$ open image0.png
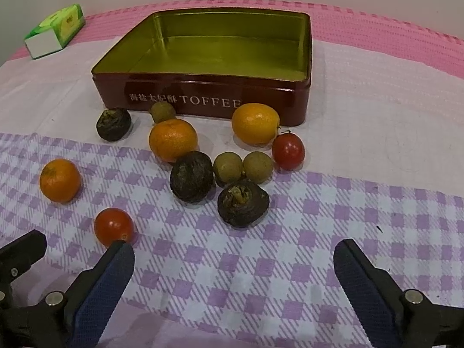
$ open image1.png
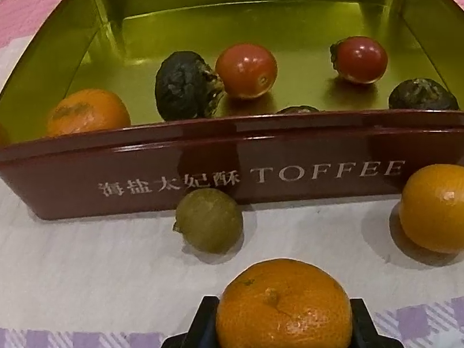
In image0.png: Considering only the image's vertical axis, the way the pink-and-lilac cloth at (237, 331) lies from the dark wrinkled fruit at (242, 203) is down.
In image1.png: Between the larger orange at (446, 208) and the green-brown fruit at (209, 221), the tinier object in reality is the green-brown fruit.
